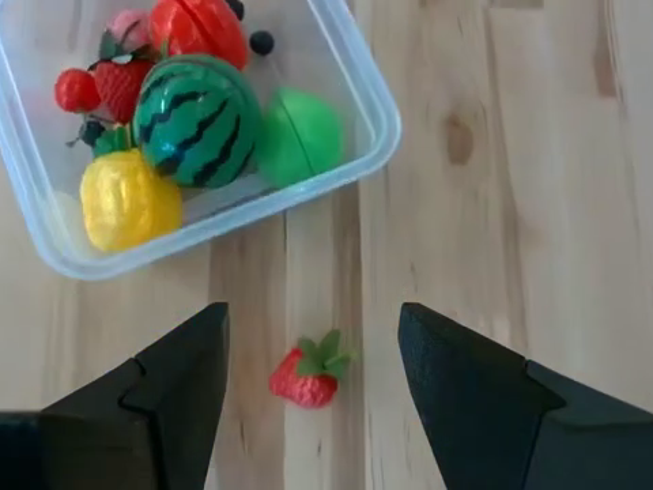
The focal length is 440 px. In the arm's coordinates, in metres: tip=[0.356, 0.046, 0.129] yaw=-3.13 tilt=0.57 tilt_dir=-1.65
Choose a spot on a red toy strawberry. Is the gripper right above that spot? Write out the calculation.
Red toy strawberry: pixel (302, 381)
Spot straight below the gripper: (289, 337)
Gap right in the image ≈ 0.006 m
Gap up in the image ≈ -0.023 m
Image right, in the arm's axes = (cos(yaw), sin(yaw)) = (cos(-3.13), sin(-3.13)) = (-1.000, -0.012)
Image up, in the arm's axes = (-sin(yaw), cos(yaw)) = (0.012, -1.000)
Move = gap right × image right + gap up × image up = 0.006 × (-1.000, -0.012) + (-0.023) × (0.012, -1.000) = (-0.006, 0.023) m
New position = tip + move = (0.356, 0.046) + (-0.006, 0.023) = (0.350, 0.069) m
Distance to move = √((-0.006)² + 0.023²) = 0.024 m
Lined up (within 0.02 m)? 0.024 ≥ 0.02, so no
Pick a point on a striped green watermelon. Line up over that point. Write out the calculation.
Striped green watermelon: pixel (196, 127)
Spot straight below the gripper: (289, 337)
Gap right in the image ≈ -0.047 m
Gap up in the image ≈ 0.094 m
Image right, in the arm's axes = (cos(yaw), sin(yaw)) = (cos(-3.13), sin(-3.13)) = (-1.000, -0.012)
Image up, in the arm's axes = (-sin(yaw), cos(yaw)) = (0.012, -1.000)
Move = gap right × image right + gap up × image up = -0.047 × (-1.000, -0.012) + 0.094 × (0.012, -1.000) = (0.048, -0.093) m
New position = tip + move = (0.356, 0.046) + (0.048, -0.093) = (0.404, -0.047) m
Distance to move = √(0.048² + (-0.093)²) = 0.105 m
Lined up before the move (within 0.02 m)? 0.105 ≥ 0.02, so no
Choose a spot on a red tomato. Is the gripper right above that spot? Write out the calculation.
Red tomato: pixel (193, 25)
Spot straight below the gripper: (289, 337)
Gap right in the image ≈ -0.052 m
Gap up in the image ≈ 0.157 m
Image right, in the arm's axes = (cos(yaw), sin(yaw)) = (cos(-3.13), sin(-3.13)) = (-1.000, -0.012)
Image up, in the arm's axes = (-sin(yaw), cos(yaw)) = (0.012, -1.000)
Move = gap right × image right + gap up × image up = -0.052 × (-1.000, -0.012) + 0.157 × (0.012, -1.000) = (0.054, -0.156) m
New position = tip + move = (0.356, 0.046) + (0.054, -0.156) = (0.410, -0.110) m
Distance to move = √(0.054² + (-0.156)²) = 0.165 m
Lined up (within 0.02 m)? 0.165 ≥ 0.02, so no
